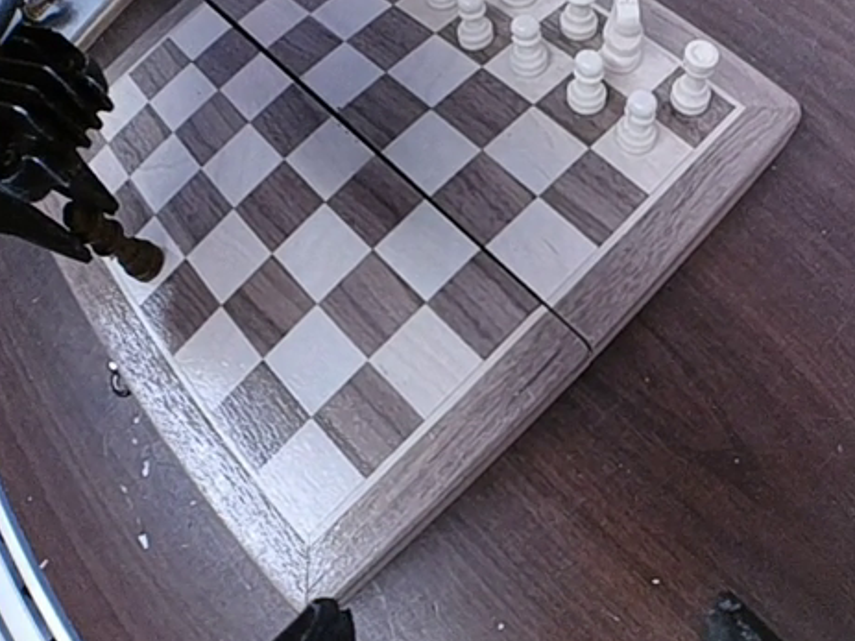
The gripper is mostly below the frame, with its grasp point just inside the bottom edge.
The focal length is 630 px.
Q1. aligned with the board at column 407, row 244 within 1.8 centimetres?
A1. nope

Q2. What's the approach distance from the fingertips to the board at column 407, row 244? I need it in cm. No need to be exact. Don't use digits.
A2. sixteen centimetres

